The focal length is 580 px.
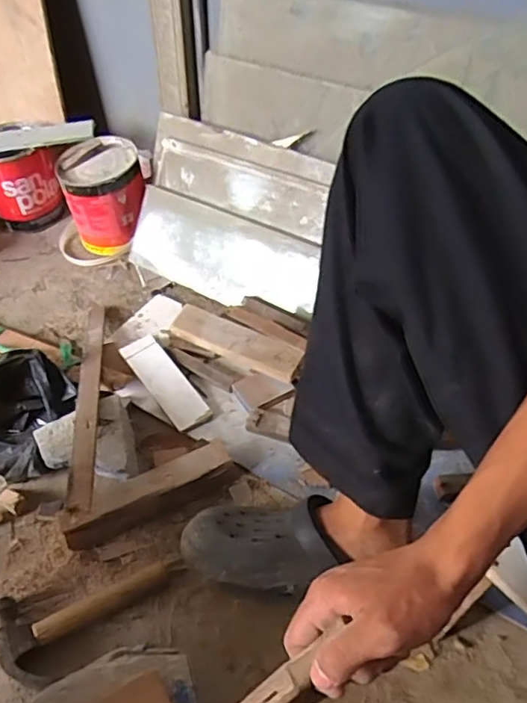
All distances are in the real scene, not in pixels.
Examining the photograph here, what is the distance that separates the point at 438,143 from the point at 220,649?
0.557m

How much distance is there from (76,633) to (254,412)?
0.381m

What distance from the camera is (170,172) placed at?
1.058m

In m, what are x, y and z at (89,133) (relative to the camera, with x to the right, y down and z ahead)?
(-0.339, -0.413, 1.131)

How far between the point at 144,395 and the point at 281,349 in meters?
0.221

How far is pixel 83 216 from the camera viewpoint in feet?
3.514

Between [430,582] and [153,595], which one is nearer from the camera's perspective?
[430,582]

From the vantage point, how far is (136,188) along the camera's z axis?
3.515 ft

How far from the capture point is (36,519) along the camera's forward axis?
738 millimetres

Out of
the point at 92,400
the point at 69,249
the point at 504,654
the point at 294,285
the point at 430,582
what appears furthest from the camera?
the point at 69,249

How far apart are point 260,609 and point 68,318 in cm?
61.0

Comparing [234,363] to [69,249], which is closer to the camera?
[234,363]

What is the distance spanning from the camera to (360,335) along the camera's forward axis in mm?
545

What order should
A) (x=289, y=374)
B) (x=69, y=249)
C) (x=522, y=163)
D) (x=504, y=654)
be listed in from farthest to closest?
(x=69, y=249), (x=289, y=374), (x=504, y=654), (x=522, y=163)

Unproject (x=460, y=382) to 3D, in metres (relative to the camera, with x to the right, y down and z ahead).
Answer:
(0.144, 0.026, 0.447)

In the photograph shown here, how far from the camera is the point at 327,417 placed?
0.622 metres

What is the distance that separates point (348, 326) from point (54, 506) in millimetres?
471

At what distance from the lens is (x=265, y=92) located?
965 millimetres

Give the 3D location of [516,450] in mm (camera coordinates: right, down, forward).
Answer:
(154, 63, 369)

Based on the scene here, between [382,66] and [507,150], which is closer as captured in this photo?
[507,150]

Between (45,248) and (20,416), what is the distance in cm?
44.0

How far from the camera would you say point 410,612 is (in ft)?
1.078

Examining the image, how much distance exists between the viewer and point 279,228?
0.982m
